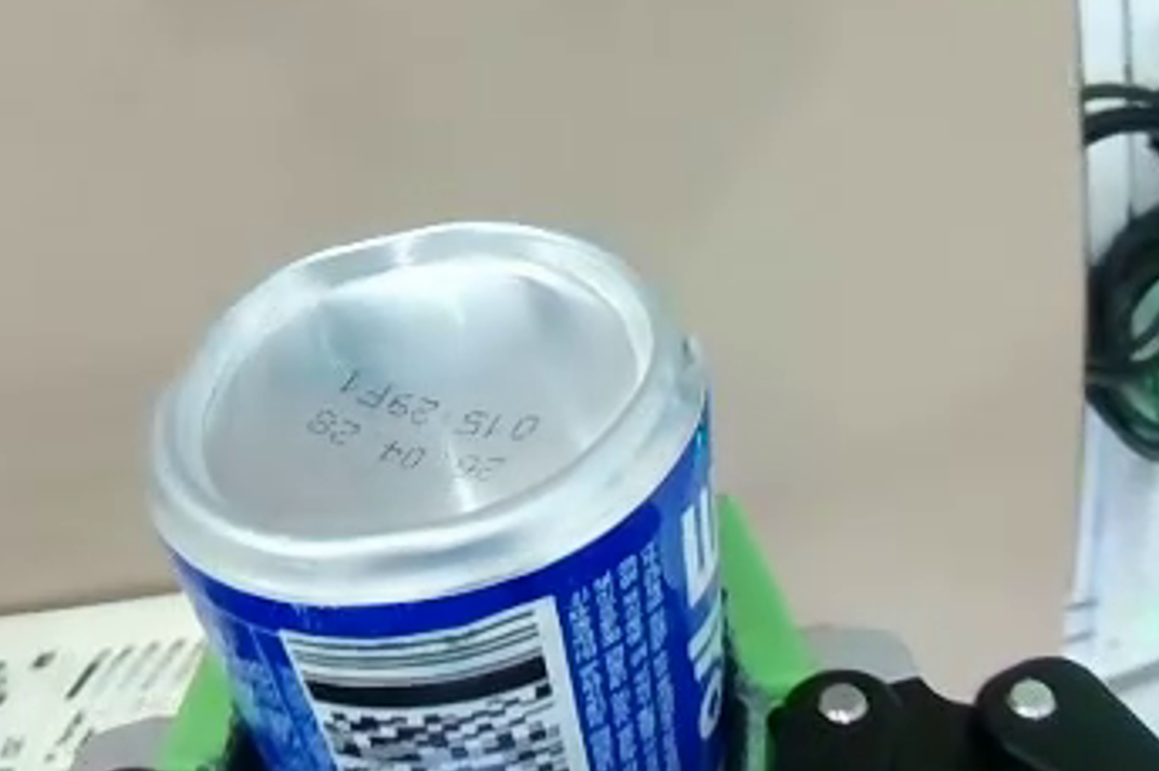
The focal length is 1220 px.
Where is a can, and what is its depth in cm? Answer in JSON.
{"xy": [436, 520], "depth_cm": 9.2}
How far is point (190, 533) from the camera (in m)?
0.098
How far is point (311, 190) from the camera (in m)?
0.432
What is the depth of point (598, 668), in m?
0.098
